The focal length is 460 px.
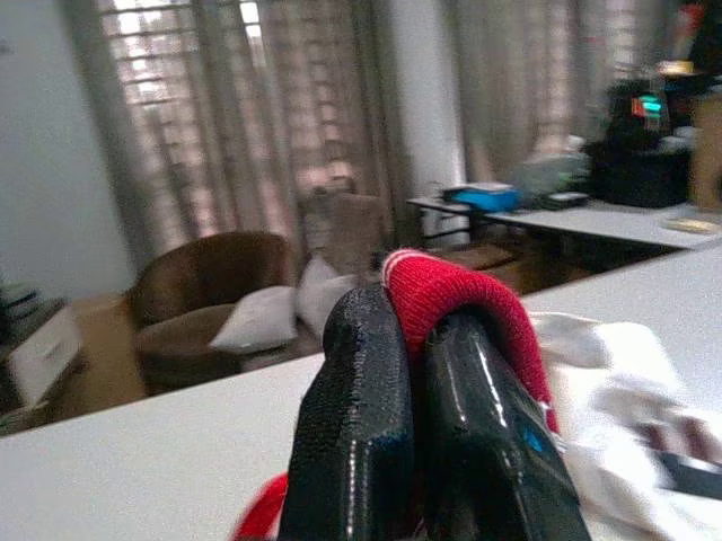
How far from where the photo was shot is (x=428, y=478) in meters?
0.064

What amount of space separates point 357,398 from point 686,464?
373 mm

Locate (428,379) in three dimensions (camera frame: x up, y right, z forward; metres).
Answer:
(-0.016, 0.010, 0.070)

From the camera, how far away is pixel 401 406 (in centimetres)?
6.0

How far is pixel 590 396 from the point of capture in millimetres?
328

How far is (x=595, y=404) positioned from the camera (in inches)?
12.82

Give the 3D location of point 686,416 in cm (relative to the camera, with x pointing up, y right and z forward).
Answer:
(-11.2, 25.9, 36.2)

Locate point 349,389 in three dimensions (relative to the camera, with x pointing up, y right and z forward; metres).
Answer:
(-0.016, -0.002, 0.062)

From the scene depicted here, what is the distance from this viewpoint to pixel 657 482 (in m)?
0.308

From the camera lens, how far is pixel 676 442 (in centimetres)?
34.3

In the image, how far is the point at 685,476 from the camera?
319 mm

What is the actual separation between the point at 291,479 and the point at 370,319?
28mm

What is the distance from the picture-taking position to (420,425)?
6.9cm

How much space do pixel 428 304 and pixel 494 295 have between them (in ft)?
0.040

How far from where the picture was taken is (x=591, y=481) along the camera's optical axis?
302 millimetres
